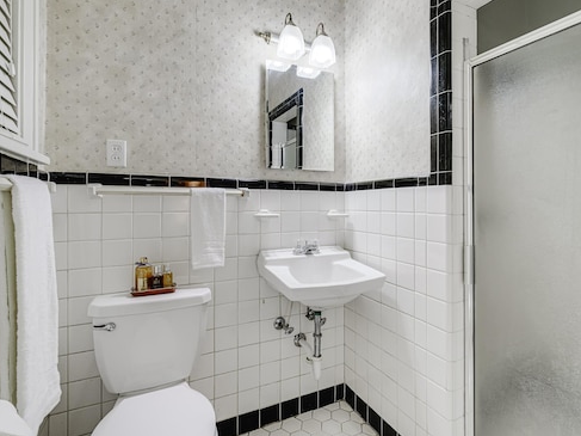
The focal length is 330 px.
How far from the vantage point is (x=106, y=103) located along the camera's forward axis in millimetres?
1514

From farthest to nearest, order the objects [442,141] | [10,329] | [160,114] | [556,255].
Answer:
[160,114] > [442,141] > [556,255] > [10,329]

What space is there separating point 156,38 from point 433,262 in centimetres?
160

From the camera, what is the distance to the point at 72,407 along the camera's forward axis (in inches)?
59.1

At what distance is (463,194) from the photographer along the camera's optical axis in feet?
4.35

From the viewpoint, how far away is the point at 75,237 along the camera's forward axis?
1.48 m

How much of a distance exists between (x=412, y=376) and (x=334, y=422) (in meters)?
0.59

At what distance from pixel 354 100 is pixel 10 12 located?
1.48 m

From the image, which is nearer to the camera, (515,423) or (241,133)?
(515,423)

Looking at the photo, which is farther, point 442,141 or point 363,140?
point 363,140

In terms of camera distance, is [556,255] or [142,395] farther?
[142,395]

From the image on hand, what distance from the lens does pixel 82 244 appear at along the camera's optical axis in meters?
1.49

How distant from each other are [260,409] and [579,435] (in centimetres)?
138

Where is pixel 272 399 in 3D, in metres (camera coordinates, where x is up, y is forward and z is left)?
(-0.99, 1.83, 0.09)

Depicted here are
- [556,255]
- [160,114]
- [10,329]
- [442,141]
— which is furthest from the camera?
[160,114]

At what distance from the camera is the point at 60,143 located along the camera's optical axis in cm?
146

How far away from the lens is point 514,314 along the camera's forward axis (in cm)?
117

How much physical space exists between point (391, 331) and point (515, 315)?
0.58 meters

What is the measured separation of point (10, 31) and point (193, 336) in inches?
47.3

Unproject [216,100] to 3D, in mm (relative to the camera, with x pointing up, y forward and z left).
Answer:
(587, 1688, 362)

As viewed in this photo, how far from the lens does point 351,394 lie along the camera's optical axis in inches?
76.1

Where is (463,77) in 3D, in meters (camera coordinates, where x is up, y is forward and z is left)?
(0.58, 1.31, -0.72)

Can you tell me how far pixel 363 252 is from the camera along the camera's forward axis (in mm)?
1821
